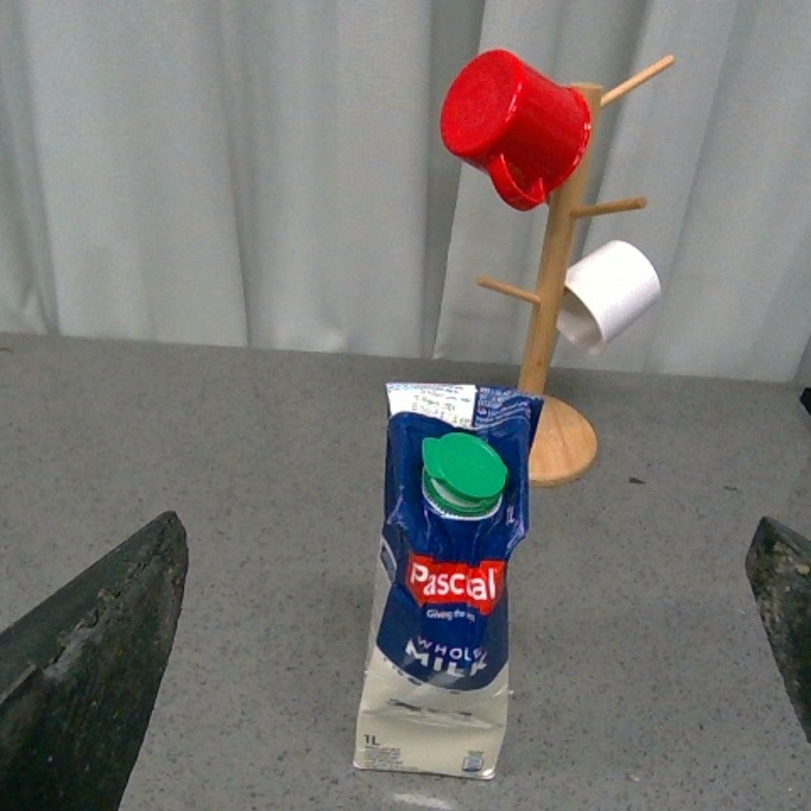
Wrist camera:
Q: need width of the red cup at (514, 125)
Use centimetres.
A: roughly 9.1 centimetres
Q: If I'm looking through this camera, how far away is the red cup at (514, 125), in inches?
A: It's about 15.3 inches away.
